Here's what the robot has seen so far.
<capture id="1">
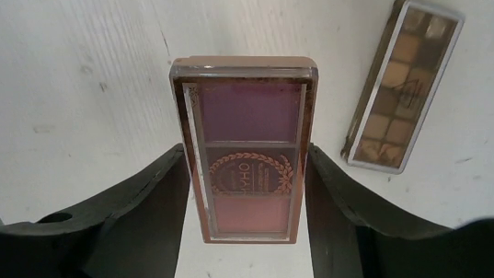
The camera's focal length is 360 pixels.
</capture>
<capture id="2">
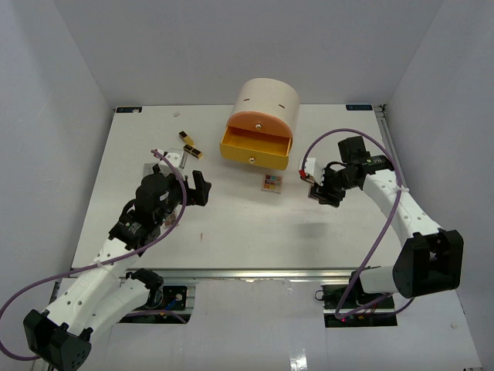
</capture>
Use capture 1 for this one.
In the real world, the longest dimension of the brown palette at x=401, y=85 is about 13 centimetres.
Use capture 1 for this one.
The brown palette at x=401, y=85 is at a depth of 27 centimetres.
